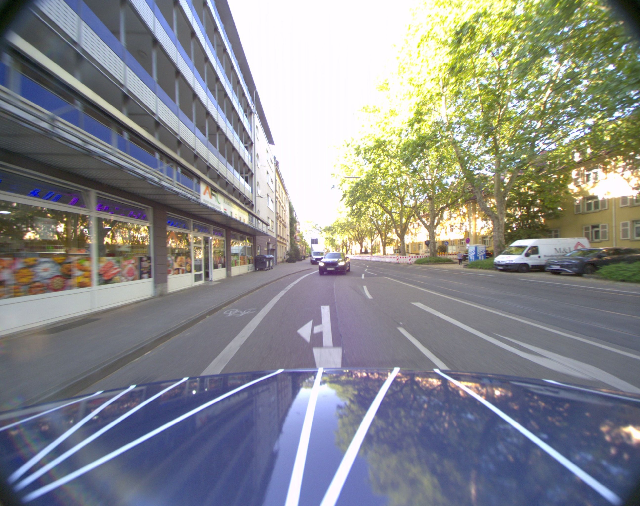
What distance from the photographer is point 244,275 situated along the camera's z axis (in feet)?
55.0

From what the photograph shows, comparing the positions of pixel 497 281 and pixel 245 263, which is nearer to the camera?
pixel 497 281

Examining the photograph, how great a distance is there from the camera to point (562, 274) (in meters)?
13.1

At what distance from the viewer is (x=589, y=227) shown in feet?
74.1

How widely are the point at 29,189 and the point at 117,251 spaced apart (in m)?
1.98

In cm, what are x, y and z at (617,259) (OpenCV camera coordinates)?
(1668, 24, 1264)

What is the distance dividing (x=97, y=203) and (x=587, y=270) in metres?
21.8

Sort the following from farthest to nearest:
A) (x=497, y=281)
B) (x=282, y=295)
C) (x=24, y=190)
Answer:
(x=497, y=281)
(x=282, y=295)
(x=24, y=190)

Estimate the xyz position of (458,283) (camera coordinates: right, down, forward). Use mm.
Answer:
(7287, 1471, 11972)

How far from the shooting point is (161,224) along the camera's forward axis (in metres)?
7.73

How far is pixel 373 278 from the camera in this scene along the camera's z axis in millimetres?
15192

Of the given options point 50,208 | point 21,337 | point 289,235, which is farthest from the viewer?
point 289,235

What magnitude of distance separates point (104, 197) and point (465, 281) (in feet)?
50.7

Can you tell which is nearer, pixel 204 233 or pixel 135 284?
pixel 135 284

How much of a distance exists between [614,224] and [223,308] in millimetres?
33287

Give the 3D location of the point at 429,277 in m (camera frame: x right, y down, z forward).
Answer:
(7.21, 1.46, 15.05)

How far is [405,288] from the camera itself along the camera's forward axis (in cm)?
1098

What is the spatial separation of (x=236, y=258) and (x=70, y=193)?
10543 millimetres

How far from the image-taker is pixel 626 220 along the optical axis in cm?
1987

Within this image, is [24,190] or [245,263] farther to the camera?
[245,263]

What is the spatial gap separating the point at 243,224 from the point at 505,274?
18794 millimetres

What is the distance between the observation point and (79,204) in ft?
20.1

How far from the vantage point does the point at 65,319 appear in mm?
4820
